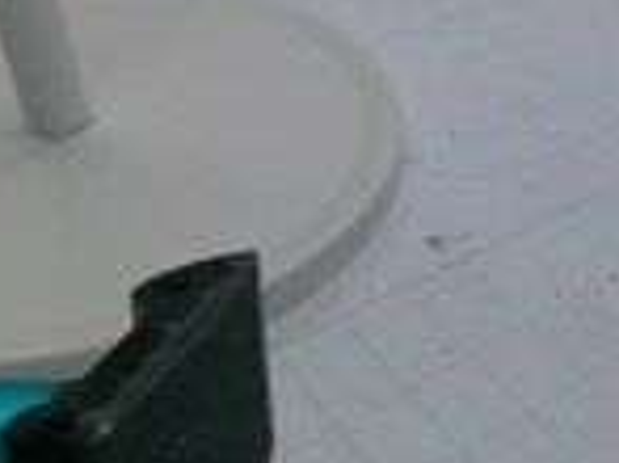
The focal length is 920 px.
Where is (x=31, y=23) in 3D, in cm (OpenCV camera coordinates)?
(-7.5, -5.8, 28.0)

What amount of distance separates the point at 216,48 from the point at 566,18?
14.4 cm

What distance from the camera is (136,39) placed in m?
0.349

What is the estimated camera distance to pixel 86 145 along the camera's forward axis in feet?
0.979

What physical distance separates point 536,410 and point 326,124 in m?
0.127

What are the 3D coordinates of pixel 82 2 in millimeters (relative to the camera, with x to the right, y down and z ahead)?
(-82, -86, 374)

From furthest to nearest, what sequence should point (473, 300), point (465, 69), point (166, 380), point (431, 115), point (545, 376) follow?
point (465, 69)
point (431, 115)
point (473, 300)
point (545, 376)
point (166, 380)

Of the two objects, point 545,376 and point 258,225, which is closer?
point 545,376

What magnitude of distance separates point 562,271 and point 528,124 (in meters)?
0.078

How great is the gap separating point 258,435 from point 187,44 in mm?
264

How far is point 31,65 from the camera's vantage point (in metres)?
0.288

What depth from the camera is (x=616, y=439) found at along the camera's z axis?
0.670 feet

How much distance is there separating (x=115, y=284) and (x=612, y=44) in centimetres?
22.0

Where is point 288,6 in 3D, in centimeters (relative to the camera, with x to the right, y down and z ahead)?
(-0.6, -8.7, 36.7)

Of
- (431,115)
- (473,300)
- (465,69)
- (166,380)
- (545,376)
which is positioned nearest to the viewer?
(166,380)

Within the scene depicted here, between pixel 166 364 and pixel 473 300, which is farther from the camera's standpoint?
pixel 473 300

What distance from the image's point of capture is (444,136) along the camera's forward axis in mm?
310

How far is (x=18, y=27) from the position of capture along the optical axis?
280mm

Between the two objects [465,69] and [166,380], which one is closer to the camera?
[166,380]

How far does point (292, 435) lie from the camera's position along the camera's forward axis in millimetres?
216

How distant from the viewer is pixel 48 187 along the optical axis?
0.283 metres

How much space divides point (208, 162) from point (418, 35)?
12.2 cm

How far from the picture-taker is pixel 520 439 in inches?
8.17
